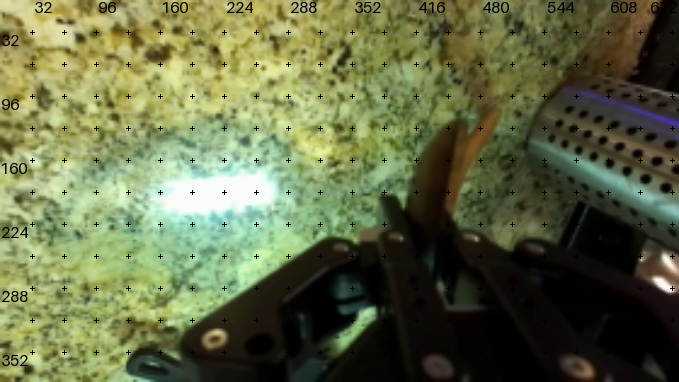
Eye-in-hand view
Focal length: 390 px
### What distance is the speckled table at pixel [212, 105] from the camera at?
Roughly 0.273m.

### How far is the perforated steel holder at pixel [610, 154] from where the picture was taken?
Roughly 0.328m.

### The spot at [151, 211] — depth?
Roughly 0.292m.

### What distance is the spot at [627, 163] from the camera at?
Roughly 0.316m.

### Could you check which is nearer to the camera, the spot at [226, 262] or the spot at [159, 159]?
The spot at [159, 159].

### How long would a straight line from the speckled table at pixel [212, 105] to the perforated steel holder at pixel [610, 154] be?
Roughly 0.323m.

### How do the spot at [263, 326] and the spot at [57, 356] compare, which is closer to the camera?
The spot at [263, 326].

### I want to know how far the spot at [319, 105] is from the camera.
Roughly 0.303m.

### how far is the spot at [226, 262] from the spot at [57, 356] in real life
Roughly 0.152m.

